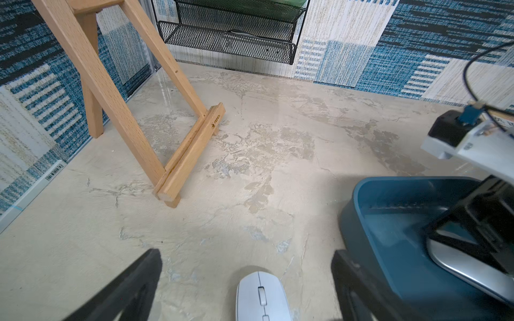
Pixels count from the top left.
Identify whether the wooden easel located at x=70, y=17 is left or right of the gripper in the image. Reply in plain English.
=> The answer is left.
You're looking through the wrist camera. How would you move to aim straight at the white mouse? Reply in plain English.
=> The offset is 1.3 centimetres to the right and 11.8 centimetres down.
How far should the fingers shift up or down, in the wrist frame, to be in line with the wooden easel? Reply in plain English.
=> Shift 11.9 centimetres up to line up.
